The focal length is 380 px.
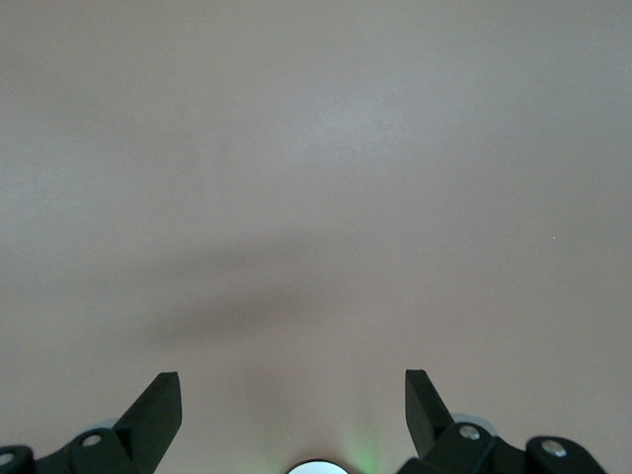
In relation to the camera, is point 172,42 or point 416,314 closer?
point 172,42

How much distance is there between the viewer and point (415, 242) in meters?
0.64

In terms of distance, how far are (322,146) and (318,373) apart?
0.40 meters

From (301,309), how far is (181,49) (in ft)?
1.50

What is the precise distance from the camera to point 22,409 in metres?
0.68

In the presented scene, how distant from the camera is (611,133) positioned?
617 millimetres

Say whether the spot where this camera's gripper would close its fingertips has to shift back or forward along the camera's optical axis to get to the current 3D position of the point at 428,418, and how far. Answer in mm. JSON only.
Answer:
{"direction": "back", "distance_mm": 48}

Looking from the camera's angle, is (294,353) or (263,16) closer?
(263,16)

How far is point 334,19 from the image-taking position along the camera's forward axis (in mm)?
580

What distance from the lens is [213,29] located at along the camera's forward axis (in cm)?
57.9

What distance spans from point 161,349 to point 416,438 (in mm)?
632

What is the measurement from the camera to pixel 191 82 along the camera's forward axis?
0.59 meters

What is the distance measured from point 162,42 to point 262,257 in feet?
1.21

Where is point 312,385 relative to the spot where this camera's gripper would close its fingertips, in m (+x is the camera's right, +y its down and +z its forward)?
(0.000, 0.205, 0.522)

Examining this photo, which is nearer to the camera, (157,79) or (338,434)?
(157,79)

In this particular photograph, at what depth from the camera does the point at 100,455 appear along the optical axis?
9.8 centimetres

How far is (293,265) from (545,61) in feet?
1.69

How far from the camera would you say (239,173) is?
0.62 meters

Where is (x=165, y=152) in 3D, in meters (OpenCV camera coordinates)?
(-0.246, -0.138, 0.611)

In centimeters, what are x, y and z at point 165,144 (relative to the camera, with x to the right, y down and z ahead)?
(-24.5, -15.0, 60.9)

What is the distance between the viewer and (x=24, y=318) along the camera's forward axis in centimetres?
65.4

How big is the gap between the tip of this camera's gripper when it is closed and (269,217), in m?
0.48

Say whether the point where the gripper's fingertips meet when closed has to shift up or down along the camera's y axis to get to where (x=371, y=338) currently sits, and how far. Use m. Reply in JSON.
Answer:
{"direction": "down", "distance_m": 0.116}

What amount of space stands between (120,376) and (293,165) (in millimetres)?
482

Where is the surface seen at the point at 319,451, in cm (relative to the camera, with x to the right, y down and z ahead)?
(0.2, 39.9, 70.9)
